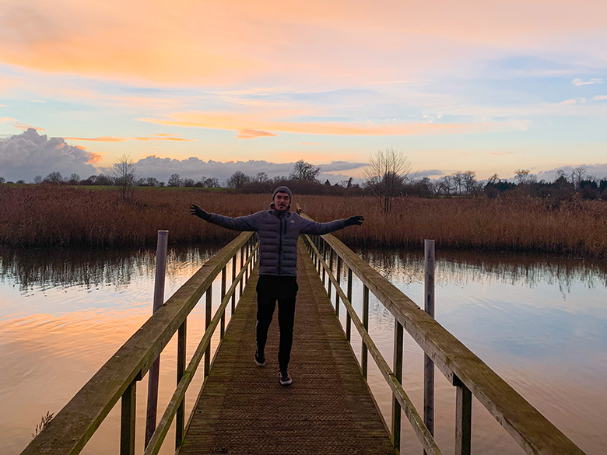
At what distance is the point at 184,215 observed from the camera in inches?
771

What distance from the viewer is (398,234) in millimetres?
18509

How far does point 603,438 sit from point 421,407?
186 centimetres

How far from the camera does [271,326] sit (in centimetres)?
651

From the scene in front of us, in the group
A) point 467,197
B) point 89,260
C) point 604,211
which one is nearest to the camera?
point 89,260

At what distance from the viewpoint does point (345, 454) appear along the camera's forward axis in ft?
10.5

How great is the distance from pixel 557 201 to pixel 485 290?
1557cm

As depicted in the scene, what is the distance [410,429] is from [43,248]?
14.6 m

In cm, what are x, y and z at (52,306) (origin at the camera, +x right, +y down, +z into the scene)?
(-499, 158, 985)

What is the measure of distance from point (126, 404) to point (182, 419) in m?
1.44

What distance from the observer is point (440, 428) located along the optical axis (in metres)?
5.30

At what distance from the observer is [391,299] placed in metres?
3.41

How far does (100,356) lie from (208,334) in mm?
4107

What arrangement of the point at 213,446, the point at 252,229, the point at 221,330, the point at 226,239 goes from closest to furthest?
the point at 213,446, the point at 252,229, the point at 221,330, the point at 226,239

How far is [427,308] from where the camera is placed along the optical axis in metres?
3.21

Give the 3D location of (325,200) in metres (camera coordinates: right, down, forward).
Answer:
(1.45, -1.78, 32.82)

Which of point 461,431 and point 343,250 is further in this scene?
point 343,250

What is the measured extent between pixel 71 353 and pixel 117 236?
10.4 m

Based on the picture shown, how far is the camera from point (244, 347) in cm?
539

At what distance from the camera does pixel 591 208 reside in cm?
2435

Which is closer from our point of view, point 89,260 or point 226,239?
point 89,260

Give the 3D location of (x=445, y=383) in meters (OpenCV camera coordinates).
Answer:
(1.86, 2.04, 6.58)

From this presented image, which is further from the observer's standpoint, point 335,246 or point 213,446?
point 335,246
